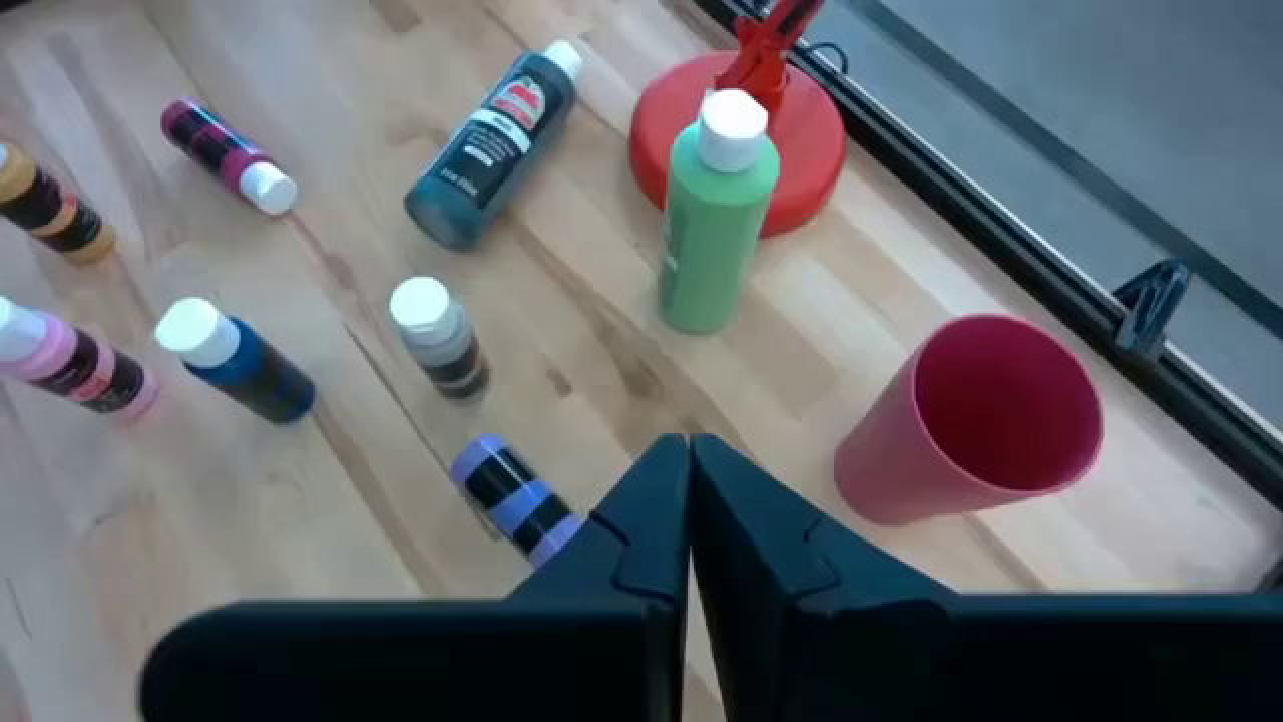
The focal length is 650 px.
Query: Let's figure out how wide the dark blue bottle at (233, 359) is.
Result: Roughly 32 mm.
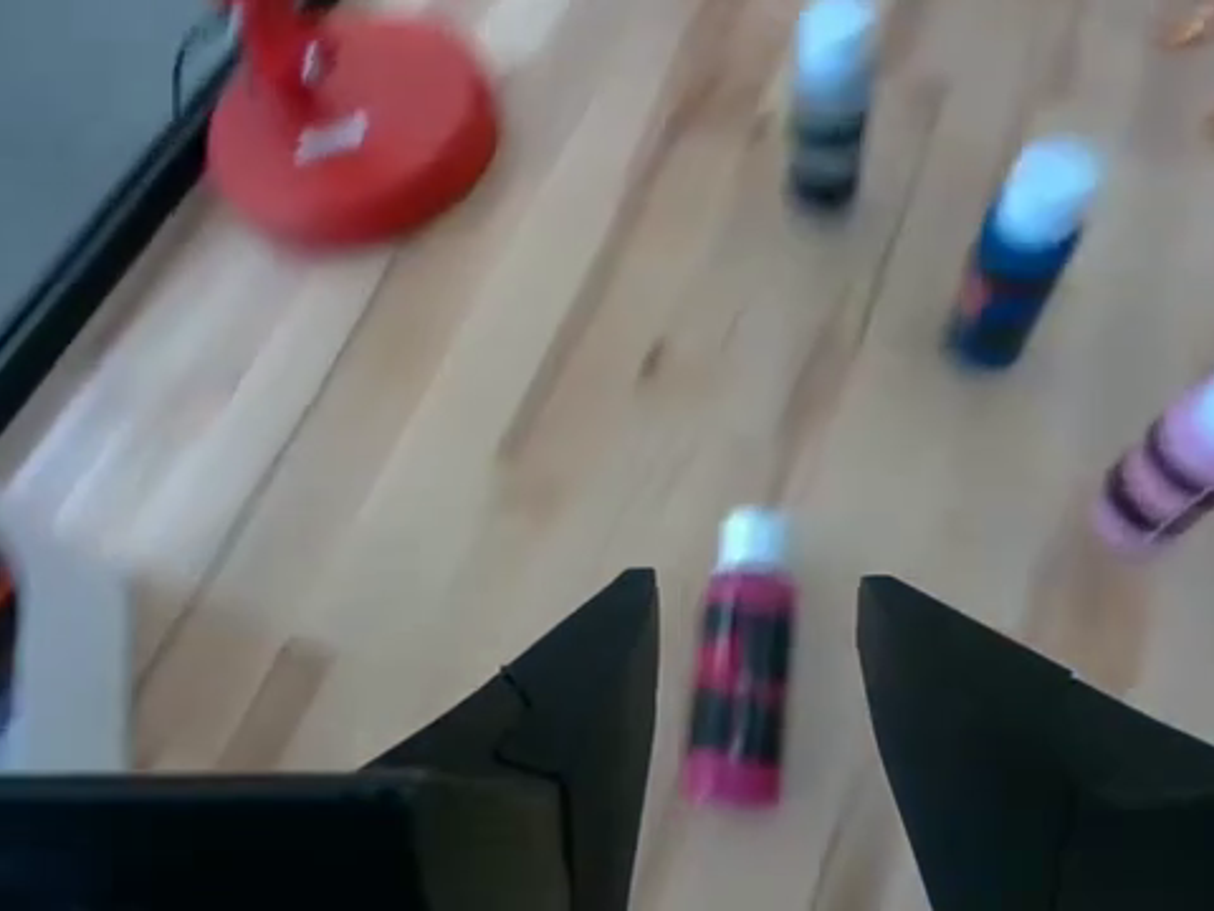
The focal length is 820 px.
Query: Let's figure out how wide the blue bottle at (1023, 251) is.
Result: Roughly 30 mm.
